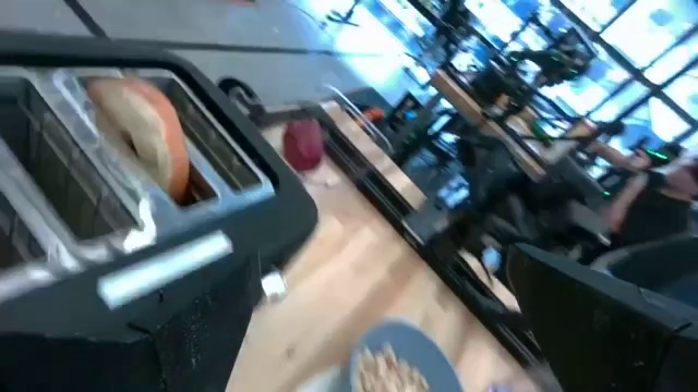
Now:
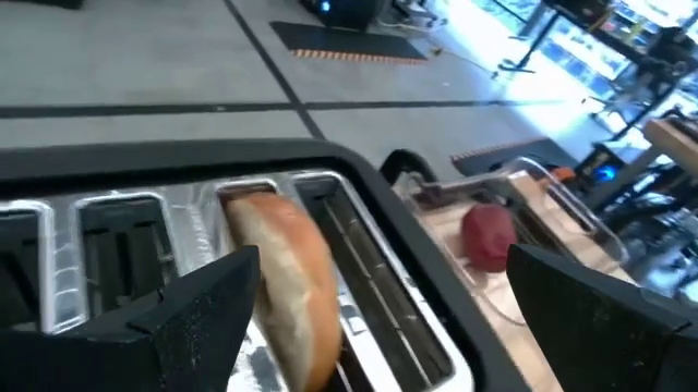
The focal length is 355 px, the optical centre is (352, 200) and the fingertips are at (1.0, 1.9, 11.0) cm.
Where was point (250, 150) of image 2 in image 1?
[99, 49]
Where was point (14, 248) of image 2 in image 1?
out of view
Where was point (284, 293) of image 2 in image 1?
[146, 133]
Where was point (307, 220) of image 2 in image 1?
[157, 94]
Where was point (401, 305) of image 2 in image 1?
[229, 156]
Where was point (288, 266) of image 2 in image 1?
[148, 117]
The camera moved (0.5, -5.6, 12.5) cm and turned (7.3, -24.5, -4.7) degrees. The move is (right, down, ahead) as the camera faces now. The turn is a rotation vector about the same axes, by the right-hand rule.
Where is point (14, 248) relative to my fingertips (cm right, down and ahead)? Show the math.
Match in image 1: out of view, so can't triangulate
Estimated depth ≈ 14.2 cm
Right of the camera ≈ -13.7 cm
Down from the camera ≈ 2.0 cm
From the fingertips = (right, down, depth) − fingertips = (-13.7, 2.0, 14.2) − (1.0, 1.9, 11.0) = (-14.7, 0.1, 3.2) cm
Between the fingers? no
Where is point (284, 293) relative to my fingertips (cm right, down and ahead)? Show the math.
Match in image 1: (146, 133)
Lens distortion: small
Corrected for the turn = (146, 133) rotated by (-7.3, 24.5, 4.7) degrees = (322, 177)
Shift in y = 177 − 293 = -116 px
Pixels from centre = 177 − 200 = -23 px
Depth = (focal length × move down − pixels from centre × move ahead) / shift = (355 × (-5.6) − (-23) × 12.5) / (-116) = (-1988 − (-287.5)) / (-116) = -1700.5 / (-116) = 14.7 cm
Right of the camera = (x − centre x) × depth / focal length = (284 − 352) × 14.7 / 355 = -2.8 cm
Down from the camera = (y − centre y) × depth / focal length = (293 − 200) × 14.7 / 355 = 3.9 cm
From the fingertips = (right, down, depth) − fingertips = (-2.8, 3.9, 14.7) − (1.0, 1.9, 11.0) = (-3.8, 2.0, 3.7) cm
Between the fingers? no
